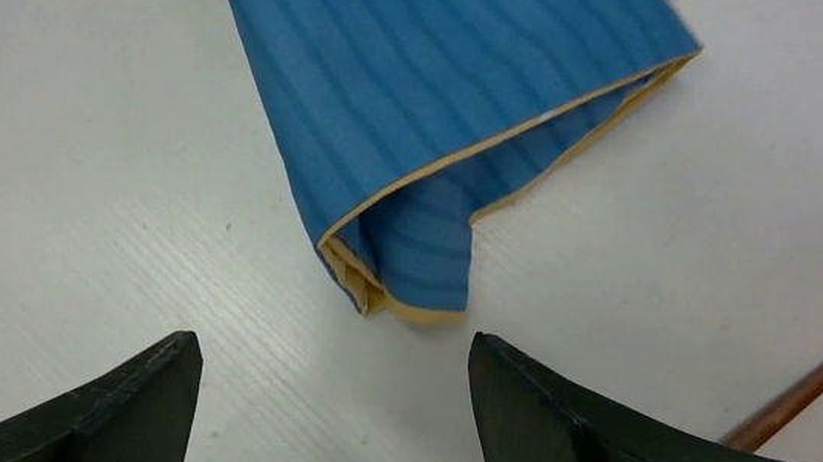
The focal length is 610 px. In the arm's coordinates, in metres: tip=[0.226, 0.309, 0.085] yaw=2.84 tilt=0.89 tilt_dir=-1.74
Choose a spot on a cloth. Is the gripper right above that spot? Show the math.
Cloth: pixel (517, 60)
Going straight down, the gripper lands at: (367, 320)
Gap right in the image ≈ 0.053 m
Gap up in the image ≈ 0.089 m
Image right, in the arm's axes = (cos(yaw), sin(yaw)) = (cos(2.84), sin(2.84)) = (-0.955, 0.297)
Image up, in the arm's axes = (-sin(yaw), cos(yaw)) = (-0.297, -0.955)
Move = gap right * image right + gap up * image up = 0.053 * (-0.955, 0.297) + 0.089 * (-0.297, -0.955) = (-0.077, -0.069) m
Goal = tip + move = (0.226, 0.309) + (-0.077, -0.069) = (0.149, 0.240) m
Distance to move = sqrt((-0.077)^2 + (-0.069)^2) = 0.103 m
Lined up (within 0.02 m)? 0.103 >= 0.02, so no
